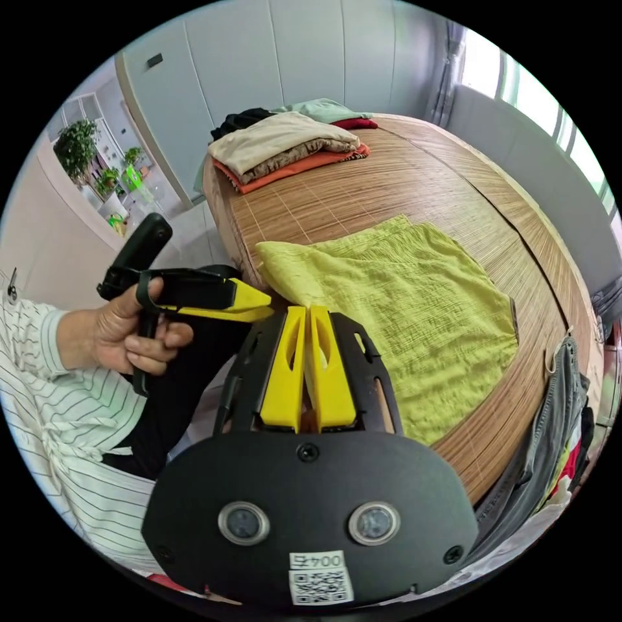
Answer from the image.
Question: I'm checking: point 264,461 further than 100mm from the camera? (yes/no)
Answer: No

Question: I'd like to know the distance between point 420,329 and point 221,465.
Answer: That's roughly 243mm.

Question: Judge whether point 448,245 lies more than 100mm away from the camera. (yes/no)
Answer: Yes

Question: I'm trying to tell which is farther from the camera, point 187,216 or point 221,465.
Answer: Point 187,216 lies farther out.

